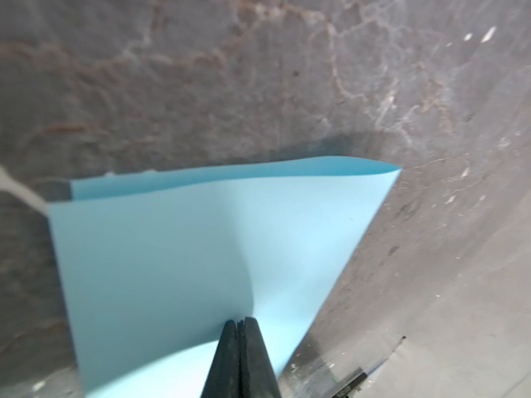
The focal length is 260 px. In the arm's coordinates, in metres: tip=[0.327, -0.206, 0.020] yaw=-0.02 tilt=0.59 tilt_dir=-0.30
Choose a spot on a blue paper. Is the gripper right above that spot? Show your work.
Blue paper: pixel (187, 249)
Spot straight below the gripper: (226, 317)
Gap right in the picture ~ -0.012 m
Gap up in the picture ~ 0.046 m
Picture right, in the arm's axes = (cos(yaw), sin(yaw)) = (cos(-0.02), sin(-0.02)) = (1.000, -0.020)
Picture up, in the arm's axes = (-sin(yaw), cos(yaw)) = (0.020, 1.000)
Move = gap right * picture right + gap up * picture up = -0.012 * (1.000, -0.020) + 0.046 * (0.020, 1.000) = (-0.011, 0.046) m
New position = tip + move = (0.327, -0.206) + (-0.011, 0.046) = (0.316, -0.160) m
Length of the move = sqrt((-0.011)**2 + 0.046**2) = 0.047 m
Lined up (within 0.02 m)? 0.047 >= 0.02, so no
